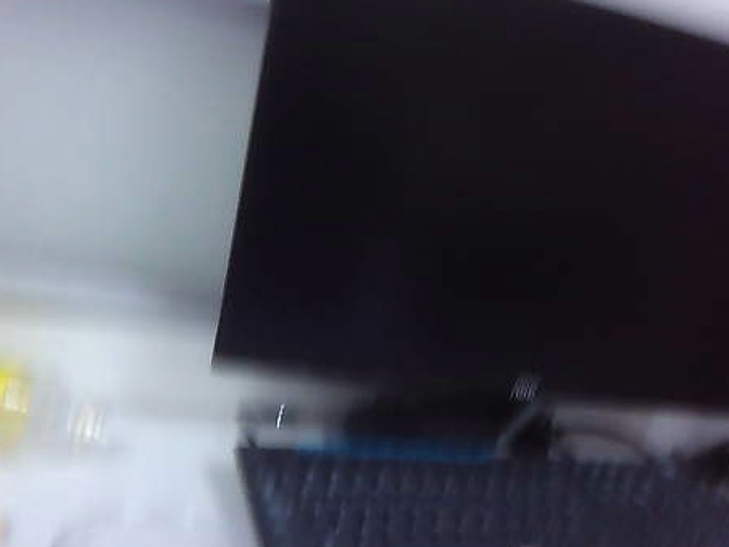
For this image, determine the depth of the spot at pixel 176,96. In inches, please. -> About 23.0 inches
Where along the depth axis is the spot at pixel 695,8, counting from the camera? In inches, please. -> About 27.5 inches
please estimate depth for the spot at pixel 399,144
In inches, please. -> About 21.4 inches
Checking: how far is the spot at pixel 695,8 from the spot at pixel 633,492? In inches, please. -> About 17.5 inches
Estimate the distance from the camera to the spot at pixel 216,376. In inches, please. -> About 25.7 inches
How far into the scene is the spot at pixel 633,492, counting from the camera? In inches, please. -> About 24.6 inches
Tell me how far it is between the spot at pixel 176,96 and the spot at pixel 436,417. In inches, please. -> About 14.2 inches
